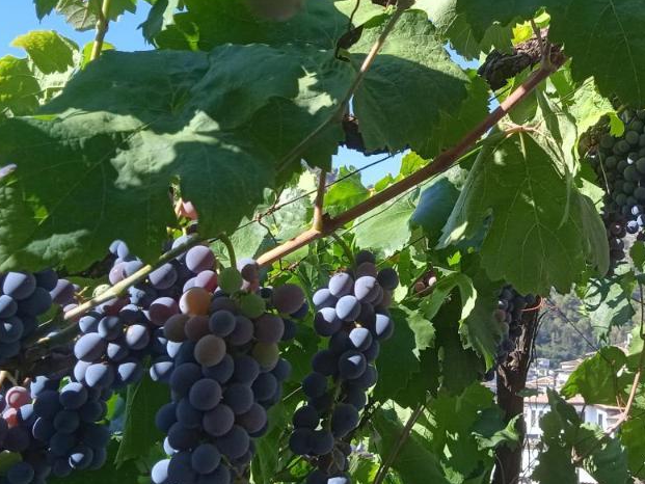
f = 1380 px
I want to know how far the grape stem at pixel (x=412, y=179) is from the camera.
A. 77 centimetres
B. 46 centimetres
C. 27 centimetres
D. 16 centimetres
A
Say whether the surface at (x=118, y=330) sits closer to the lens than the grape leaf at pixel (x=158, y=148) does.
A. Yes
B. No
B
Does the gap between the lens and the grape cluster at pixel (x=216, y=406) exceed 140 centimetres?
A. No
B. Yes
A
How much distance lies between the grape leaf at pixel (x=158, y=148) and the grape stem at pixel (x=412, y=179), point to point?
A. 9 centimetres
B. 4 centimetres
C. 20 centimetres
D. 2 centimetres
C
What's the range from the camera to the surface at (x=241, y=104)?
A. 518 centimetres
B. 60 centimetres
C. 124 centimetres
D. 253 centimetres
B
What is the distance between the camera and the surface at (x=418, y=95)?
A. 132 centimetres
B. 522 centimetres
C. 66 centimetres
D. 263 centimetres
C
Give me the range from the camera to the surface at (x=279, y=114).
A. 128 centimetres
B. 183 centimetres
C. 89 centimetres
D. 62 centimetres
D
